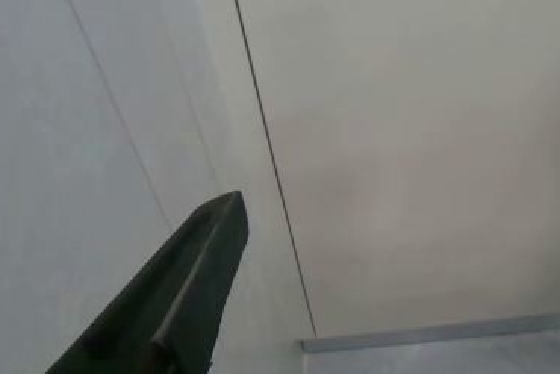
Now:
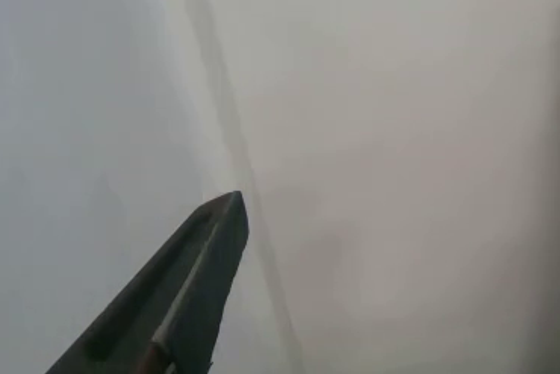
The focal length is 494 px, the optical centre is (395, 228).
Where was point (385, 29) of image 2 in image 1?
out of view
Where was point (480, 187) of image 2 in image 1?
[502, 108]
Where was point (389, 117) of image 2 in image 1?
[409, 24]
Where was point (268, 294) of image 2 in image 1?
[276, 213]
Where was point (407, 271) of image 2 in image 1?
[420, 196]
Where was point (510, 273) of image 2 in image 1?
[527, 202]
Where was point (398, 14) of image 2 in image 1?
out of view
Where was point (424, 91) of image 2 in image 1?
out of view
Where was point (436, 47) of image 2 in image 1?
out of view
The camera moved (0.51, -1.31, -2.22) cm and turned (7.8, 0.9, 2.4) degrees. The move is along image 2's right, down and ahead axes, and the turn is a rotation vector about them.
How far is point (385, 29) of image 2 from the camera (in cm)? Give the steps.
Same point in image 1: out of view, so can't triangulate
Depth by eye ≈ 45.4 cm
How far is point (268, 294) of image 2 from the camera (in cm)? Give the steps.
Same point in image 1: (276, 213)
Lens distortion: small
Without the rotation = (276, 213) rotated by (-7.8, -0.9, -2.4) degrees = (268, 286)
Shift in y = 286 - 294 = -8 px, too small to triangulate
Depth by eye ≈ 61.8 cm
